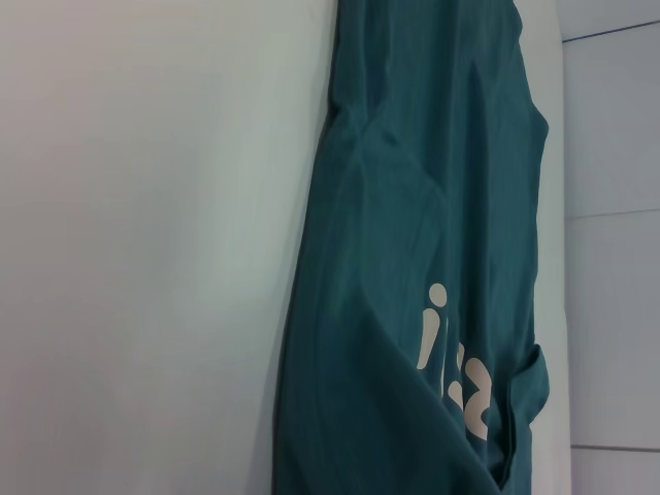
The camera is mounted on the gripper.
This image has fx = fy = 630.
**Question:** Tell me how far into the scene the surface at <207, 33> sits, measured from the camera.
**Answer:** 18.9 cm

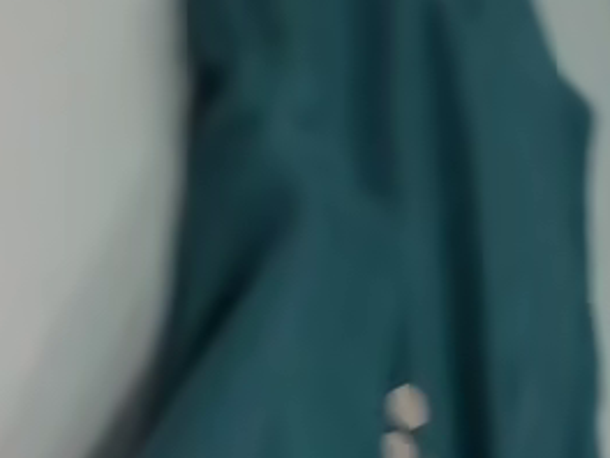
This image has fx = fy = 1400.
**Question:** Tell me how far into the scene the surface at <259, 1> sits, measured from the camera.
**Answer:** 35.9 cm

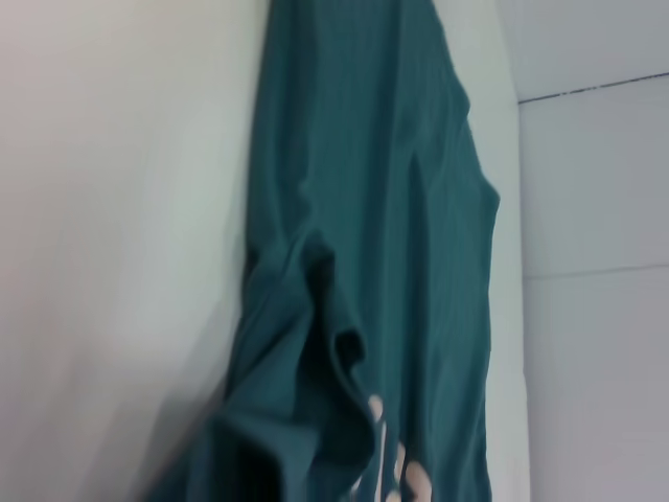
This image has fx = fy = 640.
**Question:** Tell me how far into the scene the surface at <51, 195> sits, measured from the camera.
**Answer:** 17.2 cm

